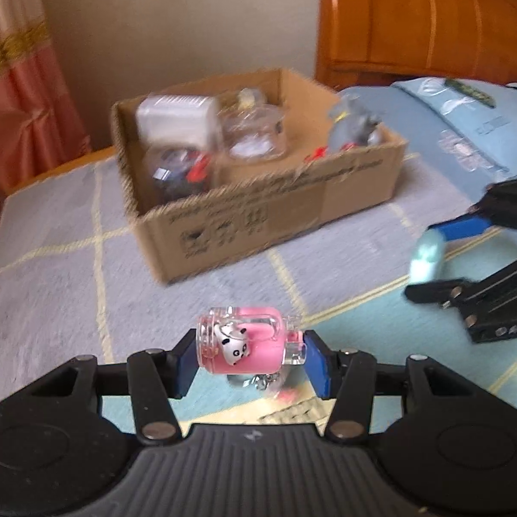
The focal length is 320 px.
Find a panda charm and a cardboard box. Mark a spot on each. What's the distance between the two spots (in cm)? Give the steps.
Panda charm: at (231, 337), depth ≈ 13.6 cm
Cardboard box: at (267, 204), depth ≈ 24.1 cm
Gap across the image ≈ 7.9 cm
Depth gap = 24.1 − 13.6 = 10.5 cm
Total distance = √(gap across the image² + depth gap²) = √(7.9² + 10.5²) = 13.1 cm
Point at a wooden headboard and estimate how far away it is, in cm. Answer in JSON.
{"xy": [386, 27], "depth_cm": 65.3}
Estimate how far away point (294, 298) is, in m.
0.25
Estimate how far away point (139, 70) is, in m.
0.75
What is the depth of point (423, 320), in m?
0.23
